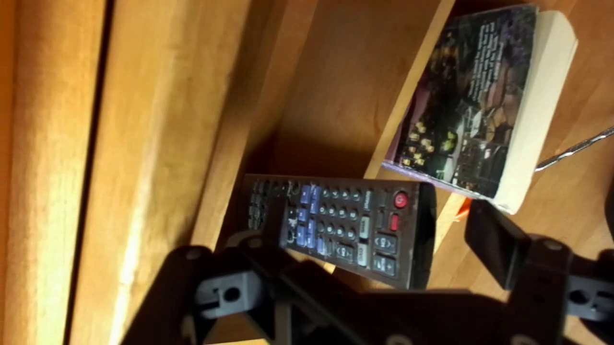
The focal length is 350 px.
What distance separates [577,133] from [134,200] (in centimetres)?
39.1

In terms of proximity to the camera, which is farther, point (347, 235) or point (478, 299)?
point (347, 235)

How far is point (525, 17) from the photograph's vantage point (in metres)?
0.18

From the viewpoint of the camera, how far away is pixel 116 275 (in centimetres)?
11.0

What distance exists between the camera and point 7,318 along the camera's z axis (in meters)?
0.13

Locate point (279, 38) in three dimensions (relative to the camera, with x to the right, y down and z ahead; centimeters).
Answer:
(-2.5, -11.6, 29.9)

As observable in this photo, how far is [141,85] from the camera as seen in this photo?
0.09 m

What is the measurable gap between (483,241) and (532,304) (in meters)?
0.07

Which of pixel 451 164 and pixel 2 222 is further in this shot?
pixel 451 164

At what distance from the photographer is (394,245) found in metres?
0.16

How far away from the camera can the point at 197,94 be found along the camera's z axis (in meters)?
0.09

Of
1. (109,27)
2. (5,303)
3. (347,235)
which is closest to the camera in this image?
(109,27)

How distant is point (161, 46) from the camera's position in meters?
0.09

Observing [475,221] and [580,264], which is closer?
[580,264]

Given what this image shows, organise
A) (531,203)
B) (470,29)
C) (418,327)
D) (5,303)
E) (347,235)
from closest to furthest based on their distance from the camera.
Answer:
(418,327)
(5,303)
(347,235)
(470,29)
(531,203)

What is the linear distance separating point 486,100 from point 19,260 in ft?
0.76

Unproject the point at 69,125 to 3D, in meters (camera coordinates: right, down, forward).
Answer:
(-0.076, -0.016, 0.112)

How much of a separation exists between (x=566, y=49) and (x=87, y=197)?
24.5 centimetres

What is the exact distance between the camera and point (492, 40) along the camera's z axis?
0.660ft

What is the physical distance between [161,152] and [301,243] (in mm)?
143

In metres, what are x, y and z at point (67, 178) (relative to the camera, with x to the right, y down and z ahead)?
(-0.082, 0.001, 0.119)

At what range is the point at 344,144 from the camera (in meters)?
0.23

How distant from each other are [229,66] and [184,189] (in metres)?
0.04
